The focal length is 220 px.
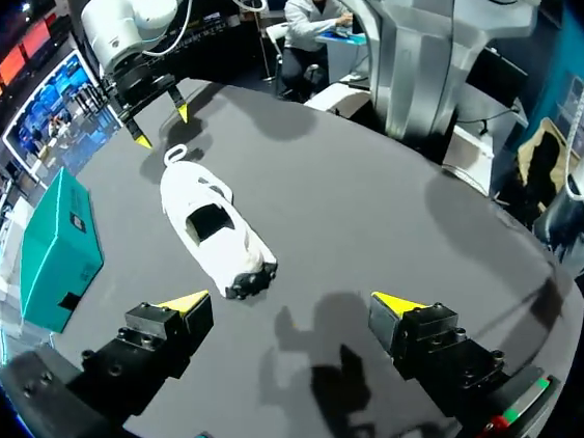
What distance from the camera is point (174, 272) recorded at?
322 mm

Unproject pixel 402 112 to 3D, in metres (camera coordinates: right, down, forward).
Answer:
(0.362, -0.351, 0.595)

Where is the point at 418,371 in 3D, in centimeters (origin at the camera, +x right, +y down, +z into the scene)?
(4.4, 5.5, 5.5)

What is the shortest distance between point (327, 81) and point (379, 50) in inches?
41.62

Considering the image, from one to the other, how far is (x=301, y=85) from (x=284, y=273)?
1.665 meters

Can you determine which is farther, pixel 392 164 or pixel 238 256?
pixel 392 164

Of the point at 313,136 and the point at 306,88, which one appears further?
the point at 306,88

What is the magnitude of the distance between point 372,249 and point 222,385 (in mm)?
289

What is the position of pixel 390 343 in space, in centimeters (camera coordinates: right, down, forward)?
(4.3, 5.5, 7.8)

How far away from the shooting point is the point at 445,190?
1.074ft

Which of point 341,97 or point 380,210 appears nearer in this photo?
point 380,210

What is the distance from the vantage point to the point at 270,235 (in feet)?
1.094

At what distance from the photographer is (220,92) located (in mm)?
615

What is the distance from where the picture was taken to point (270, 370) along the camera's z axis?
23.3 cm

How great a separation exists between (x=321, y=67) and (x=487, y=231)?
161.2 centimetres

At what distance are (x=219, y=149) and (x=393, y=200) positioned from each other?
1.224 ft

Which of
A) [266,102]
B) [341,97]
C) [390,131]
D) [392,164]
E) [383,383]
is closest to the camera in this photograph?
[383,383]

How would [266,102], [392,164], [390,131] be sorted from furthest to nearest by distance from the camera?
1. [390,131]
2. [266,102]
3. [392,164]

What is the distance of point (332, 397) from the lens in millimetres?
204

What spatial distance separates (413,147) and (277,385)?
2.704 feet

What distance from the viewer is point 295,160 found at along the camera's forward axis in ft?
1.331

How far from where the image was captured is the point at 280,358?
0.789ft

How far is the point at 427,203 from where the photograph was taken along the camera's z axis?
32.0 cm
